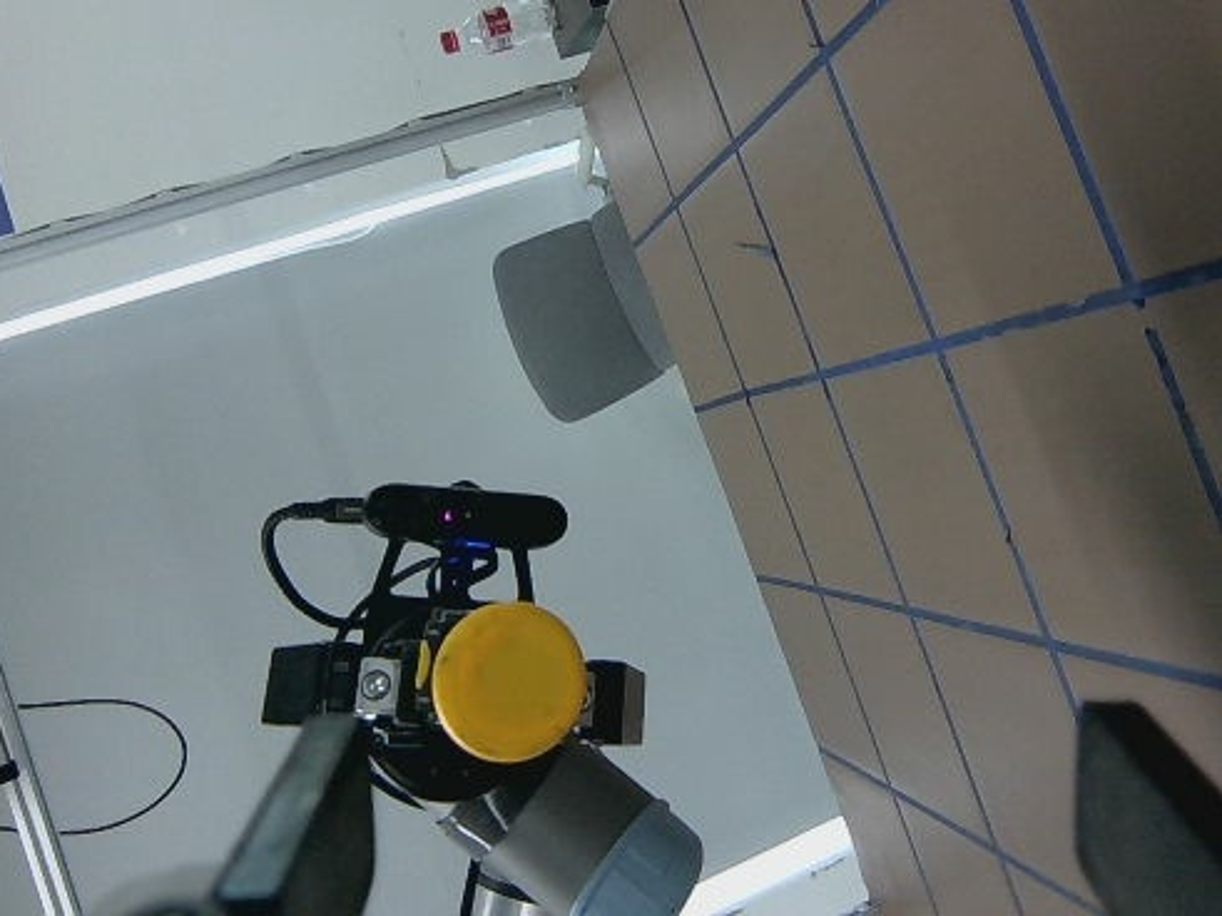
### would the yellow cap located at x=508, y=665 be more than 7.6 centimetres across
no

